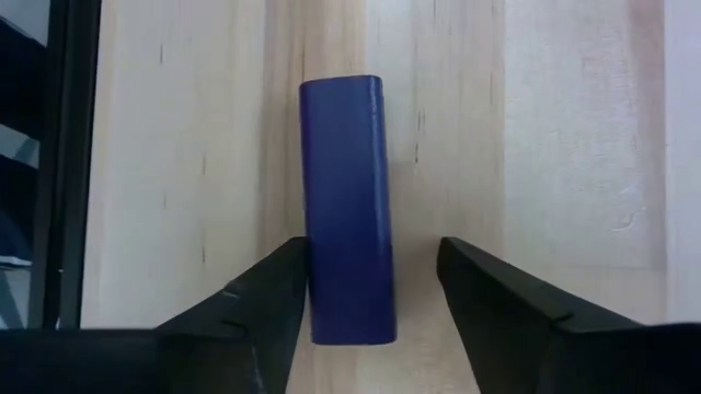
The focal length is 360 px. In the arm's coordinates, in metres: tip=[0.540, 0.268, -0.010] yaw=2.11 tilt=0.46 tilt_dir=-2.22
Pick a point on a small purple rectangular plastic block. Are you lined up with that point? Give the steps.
Small purple rectangular plastic block: at (347, 208)
Spot straight below the gripper: (382, 255)
Offset right in the picture ≈ -0.006 m
Offset up in the picture ≈ 0.013 m
Picture right, in the arm's axes = (cos(yaw), sin(yaw)) = (cos(2.11), sin(2.11)) = (-0.513, 0.858)
Picture up, in the arm's axes = (-sin(yaw), cos(yaw)) = (-0.858, -0.513)
Move = offset right * picture right + offset up * picture up = -0.006 * (-0.513, 0.858) + 0.013 * (-0.858, -0.513) = (-0.008, -0.012) m
Target = tip + move = (0.540, 0.268) + (-0.008, -0.012) = (0.532, 0.256) m
Distance to move = sqrt((-0.008)^2 + (-0.012)^2) = 0.014 m
Lined up (within 0.02 m)? 0.014 < 0.02, so yes
